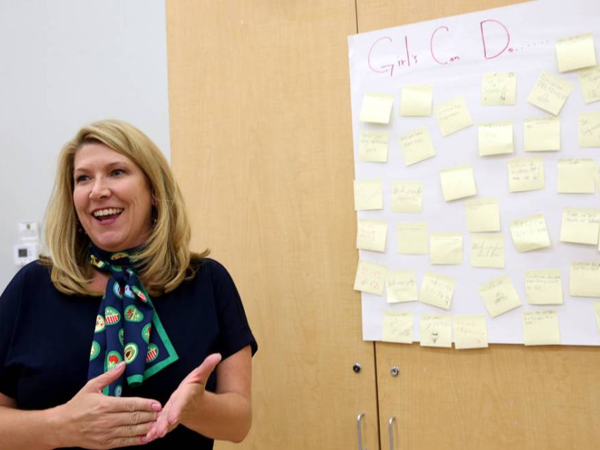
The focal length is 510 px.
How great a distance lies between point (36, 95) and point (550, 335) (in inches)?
86.3

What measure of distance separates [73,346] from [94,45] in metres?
1.48

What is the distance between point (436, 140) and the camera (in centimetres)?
142

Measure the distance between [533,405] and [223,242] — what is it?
1.00 m

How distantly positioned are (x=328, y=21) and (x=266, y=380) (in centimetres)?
111

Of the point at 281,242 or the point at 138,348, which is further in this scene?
the point at 281,242

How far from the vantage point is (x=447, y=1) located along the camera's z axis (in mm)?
1409

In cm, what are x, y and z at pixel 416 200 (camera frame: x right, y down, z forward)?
(33, -7, 143)

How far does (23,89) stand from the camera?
2262mm

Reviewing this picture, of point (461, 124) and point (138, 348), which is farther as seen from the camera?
point (461, 124)

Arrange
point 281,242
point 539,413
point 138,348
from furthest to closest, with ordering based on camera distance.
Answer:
point 281,242
point 539,413
point 138,348

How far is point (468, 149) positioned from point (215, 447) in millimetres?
1221

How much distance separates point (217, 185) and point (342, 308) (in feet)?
1.86

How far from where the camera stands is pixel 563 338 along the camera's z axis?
130 centimetres

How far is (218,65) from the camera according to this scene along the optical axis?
1.66 m

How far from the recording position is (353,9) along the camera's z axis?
1505 mm

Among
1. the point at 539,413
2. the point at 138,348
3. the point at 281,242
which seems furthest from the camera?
the point at 281,242

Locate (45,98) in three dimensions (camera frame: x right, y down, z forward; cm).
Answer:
(-112, -55, 222)

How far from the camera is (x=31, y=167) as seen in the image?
2.26 metres

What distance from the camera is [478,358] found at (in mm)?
1377

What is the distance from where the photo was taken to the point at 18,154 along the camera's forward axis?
2.28 m

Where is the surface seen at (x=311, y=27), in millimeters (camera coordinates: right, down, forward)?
(33, -599, 1549)

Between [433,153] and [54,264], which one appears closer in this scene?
[54,264]
